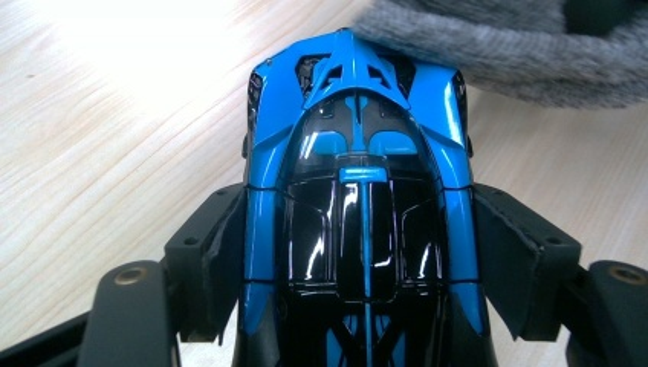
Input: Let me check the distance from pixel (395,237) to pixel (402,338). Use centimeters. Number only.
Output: 2.3
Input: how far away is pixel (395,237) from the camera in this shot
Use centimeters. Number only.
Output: 7.9
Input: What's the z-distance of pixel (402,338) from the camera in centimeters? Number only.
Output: 7.7
